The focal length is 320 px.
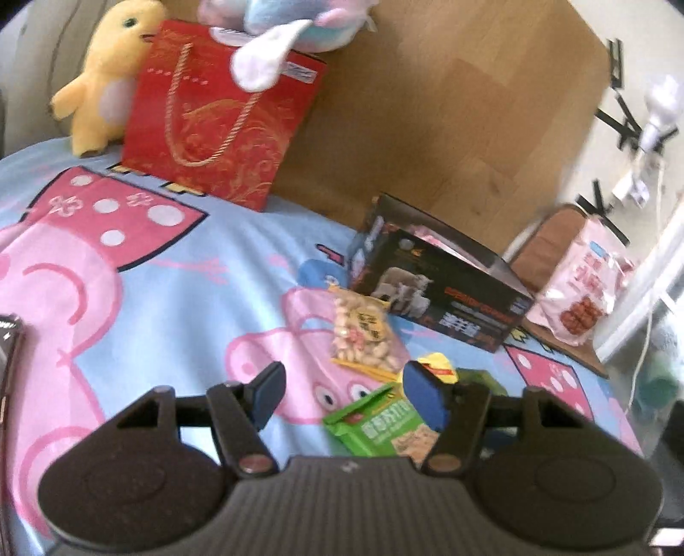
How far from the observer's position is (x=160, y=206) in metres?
0.272

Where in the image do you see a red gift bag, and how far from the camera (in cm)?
(217, 124), 28.7 cm

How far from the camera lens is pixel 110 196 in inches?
9.51

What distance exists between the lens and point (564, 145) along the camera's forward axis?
38.7 centimetres

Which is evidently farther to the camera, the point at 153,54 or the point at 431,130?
the point at 431,130

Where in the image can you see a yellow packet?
(440,367)

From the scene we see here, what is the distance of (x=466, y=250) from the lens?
401 mm

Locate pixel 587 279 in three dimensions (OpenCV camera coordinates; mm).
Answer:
(410, -25, 440)

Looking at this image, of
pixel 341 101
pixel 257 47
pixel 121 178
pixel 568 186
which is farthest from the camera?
pixel 568 186

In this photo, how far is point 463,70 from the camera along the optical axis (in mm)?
340

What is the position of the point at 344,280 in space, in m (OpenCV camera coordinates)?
(-0.005, -0.014, 0.324)

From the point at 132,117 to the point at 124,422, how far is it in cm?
35.8

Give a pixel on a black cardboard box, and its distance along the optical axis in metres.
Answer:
(443, 287), 0.298 metres

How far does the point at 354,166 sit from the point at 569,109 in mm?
368

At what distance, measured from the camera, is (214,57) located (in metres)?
0.239

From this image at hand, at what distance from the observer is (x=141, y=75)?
23.2cm

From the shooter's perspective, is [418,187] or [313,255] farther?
[418,187]

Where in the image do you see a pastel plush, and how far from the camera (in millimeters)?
[294, 26], 212 millimeters

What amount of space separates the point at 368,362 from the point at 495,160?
0.375 m

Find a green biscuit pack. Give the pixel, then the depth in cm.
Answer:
(380, 427), 18.3 cm

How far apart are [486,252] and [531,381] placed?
0.181 metres

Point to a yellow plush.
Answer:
(106, 73)

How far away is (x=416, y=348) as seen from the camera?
286 mm
